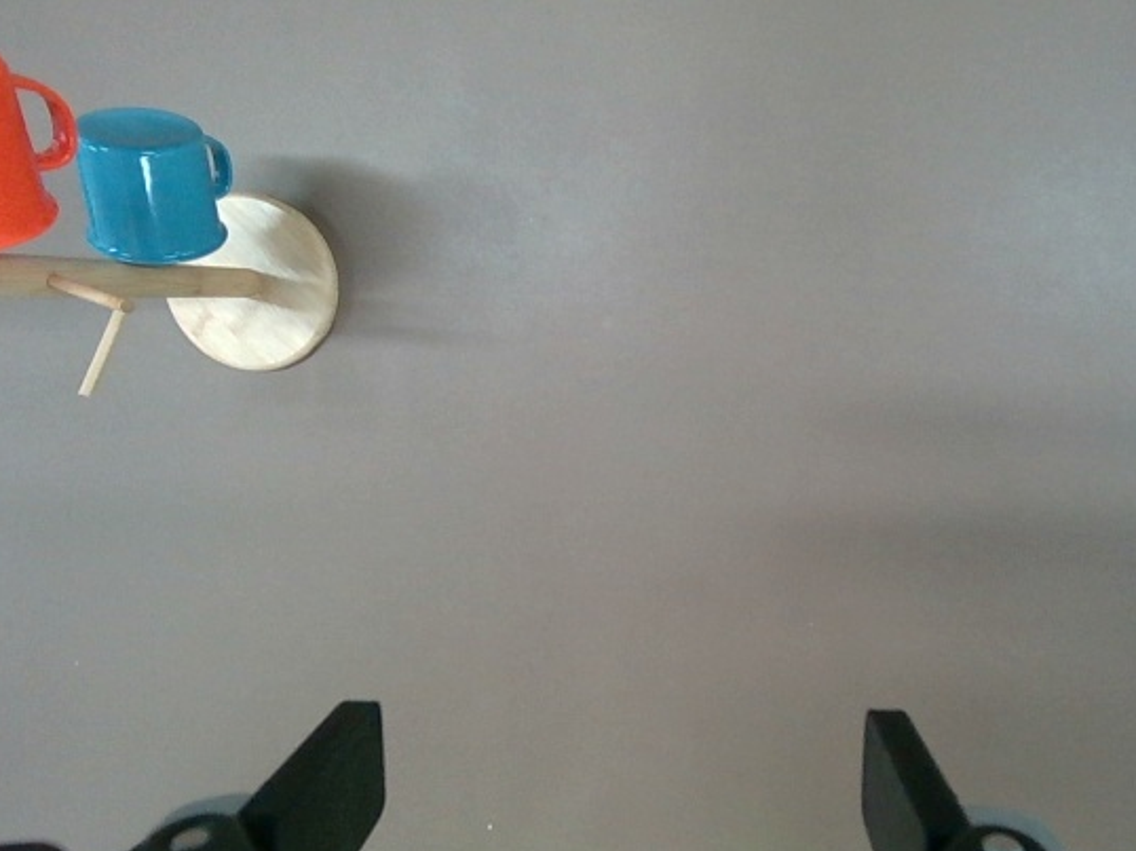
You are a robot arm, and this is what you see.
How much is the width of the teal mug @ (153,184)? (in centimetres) 9.2 centimetres
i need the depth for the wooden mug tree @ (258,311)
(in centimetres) 60.8 centimetres
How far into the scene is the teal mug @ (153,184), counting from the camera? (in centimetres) 45.5 centimetres
